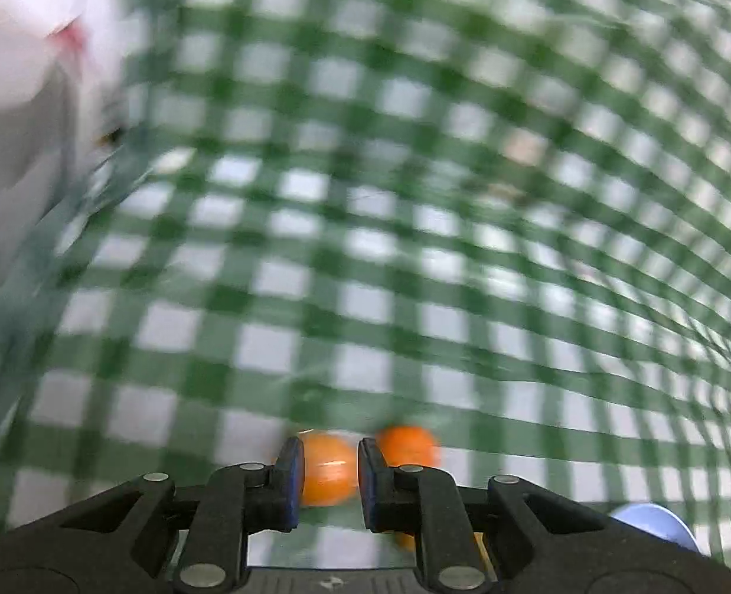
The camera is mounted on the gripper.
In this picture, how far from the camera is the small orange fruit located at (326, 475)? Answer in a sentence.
That's 19.9 centimetres.
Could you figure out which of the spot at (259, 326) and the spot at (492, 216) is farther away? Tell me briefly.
The spot at (492, 216), I'd say.
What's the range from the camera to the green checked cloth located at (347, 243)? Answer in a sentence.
The depth is 34.7 centimetres.
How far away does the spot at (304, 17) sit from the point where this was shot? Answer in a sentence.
It's about 30.2 centimetres away.
